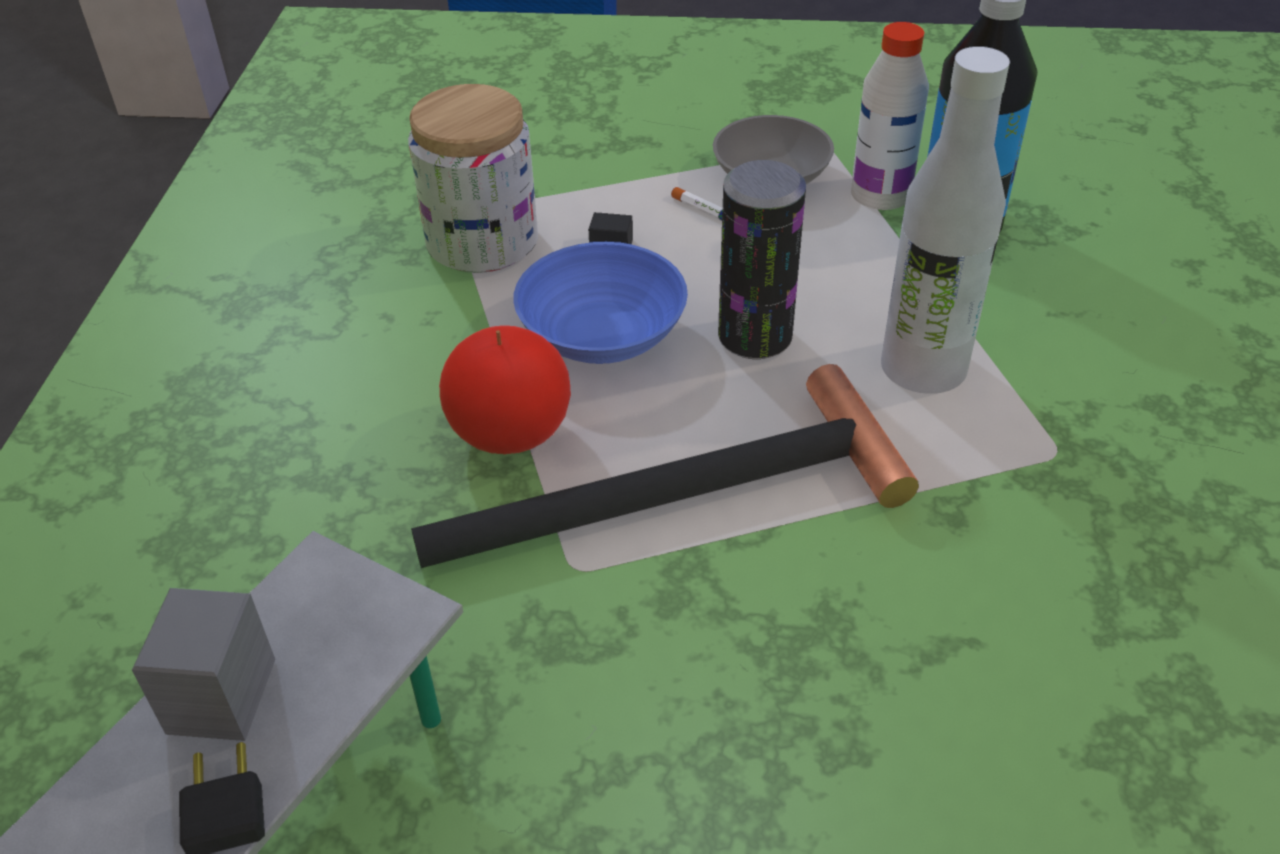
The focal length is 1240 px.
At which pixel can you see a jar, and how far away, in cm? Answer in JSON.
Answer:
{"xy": [473, 177], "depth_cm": 88.6}

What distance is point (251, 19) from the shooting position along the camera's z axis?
10.291 feet

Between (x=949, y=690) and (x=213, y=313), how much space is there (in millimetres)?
589

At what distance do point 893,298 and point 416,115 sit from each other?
14.30 inches

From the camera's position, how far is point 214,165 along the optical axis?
106.7cm

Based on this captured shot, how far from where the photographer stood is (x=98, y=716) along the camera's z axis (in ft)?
2.217

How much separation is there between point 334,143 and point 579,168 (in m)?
0.221

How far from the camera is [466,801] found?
0.636 metres

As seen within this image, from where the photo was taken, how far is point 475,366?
2.508ft

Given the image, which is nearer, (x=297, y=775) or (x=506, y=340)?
(x=297, y=775)

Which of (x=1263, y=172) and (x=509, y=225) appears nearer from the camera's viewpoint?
(x=509, y=225)

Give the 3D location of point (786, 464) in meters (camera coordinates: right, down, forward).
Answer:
(0.092, 0.023, 0.780)

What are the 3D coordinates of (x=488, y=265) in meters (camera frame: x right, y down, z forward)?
(-0.115, -0.122, 0.941)

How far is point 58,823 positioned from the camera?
54.9 centimetres

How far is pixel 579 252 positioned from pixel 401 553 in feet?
0.910

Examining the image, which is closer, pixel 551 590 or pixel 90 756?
pixel 90 756

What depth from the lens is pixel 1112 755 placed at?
25.53 inches

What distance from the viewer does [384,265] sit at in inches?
37.86
